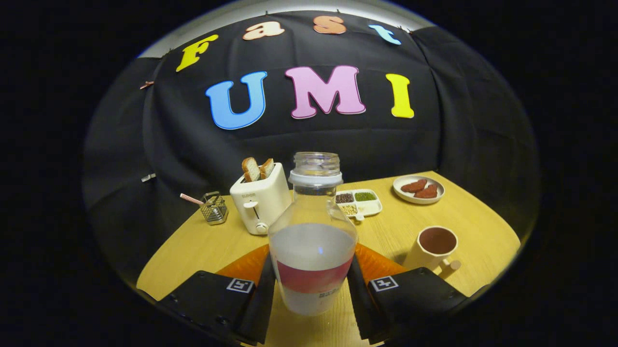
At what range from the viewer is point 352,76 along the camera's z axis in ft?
1.867

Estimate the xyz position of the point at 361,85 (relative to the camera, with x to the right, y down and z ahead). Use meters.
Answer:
(0.226, -0.512, 0.589)

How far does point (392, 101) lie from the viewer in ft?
2.067

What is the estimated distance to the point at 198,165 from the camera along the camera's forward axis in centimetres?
64.7

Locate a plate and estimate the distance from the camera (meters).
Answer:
(420, 200), 0.409 meters

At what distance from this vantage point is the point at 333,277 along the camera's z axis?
0.078 metres

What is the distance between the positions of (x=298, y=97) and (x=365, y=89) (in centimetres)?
32.0

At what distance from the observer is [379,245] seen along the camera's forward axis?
30.7 cm

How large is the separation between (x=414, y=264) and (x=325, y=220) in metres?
0.222

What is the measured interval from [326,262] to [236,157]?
71.3cm

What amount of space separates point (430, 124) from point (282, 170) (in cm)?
89.2

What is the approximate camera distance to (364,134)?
2.239 ft

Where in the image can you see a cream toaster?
[258,200]

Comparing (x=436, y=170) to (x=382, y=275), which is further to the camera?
(x=436, y=170)

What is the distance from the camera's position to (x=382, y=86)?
59.5 cm

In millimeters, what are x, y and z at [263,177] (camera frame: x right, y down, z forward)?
(-130, -9, 397)

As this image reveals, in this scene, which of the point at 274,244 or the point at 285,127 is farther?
the point at 285,127

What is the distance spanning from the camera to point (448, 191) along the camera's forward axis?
1.427ft

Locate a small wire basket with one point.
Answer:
[213,207]

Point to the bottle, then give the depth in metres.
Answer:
(312, 241), 0.078 metres

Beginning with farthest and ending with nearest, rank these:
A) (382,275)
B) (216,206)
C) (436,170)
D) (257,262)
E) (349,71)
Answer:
(436,170), (349,71), (216,206), (257,262), (382,275)
